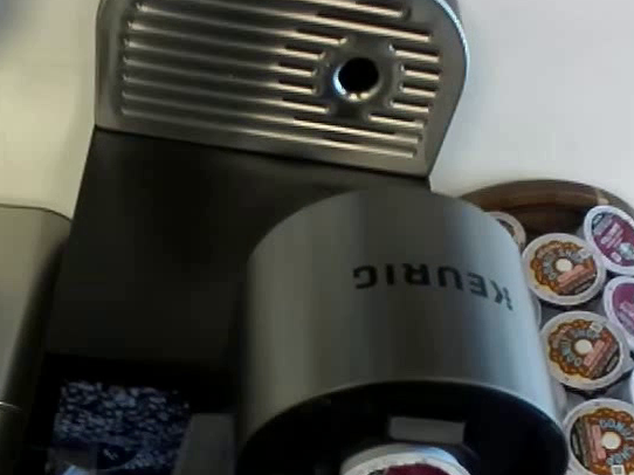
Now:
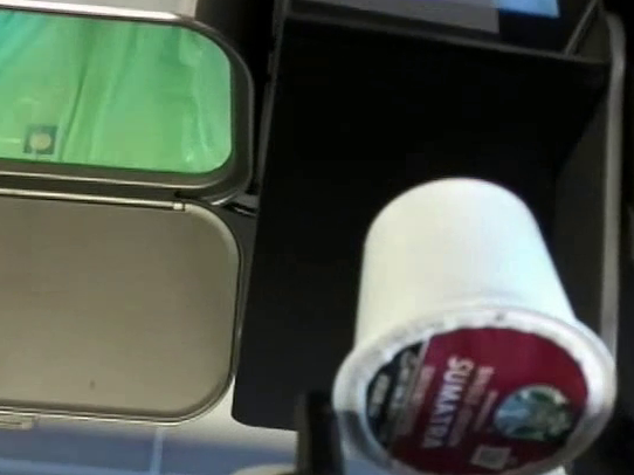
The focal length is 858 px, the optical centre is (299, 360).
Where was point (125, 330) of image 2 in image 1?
out of view
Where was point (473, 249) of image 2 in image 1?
out of view
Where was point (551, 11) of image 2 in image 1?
out of view
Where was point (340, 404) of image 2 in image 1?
moved
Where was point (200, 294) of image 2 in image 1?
out of view
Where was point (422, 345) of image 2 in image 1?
out of view
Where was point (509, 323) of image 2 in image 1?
out of view
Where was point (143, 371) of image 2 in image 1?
out of view
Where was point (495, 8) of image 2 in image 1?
out of view
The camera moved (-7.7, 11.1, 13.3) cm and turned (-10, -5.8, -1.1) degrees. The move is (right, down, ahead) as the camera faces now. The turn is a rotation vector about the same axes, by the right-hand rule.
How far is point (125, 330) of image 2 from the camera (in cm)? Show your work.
Match in image 1: out of view, so can't triangulate
Estimated depth ≈ 41.9 cm
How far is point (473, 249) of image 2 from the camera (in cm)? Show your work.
Match in image 1: out of view, so can't triangulate
Estimated depth ≈ 15.3 cm
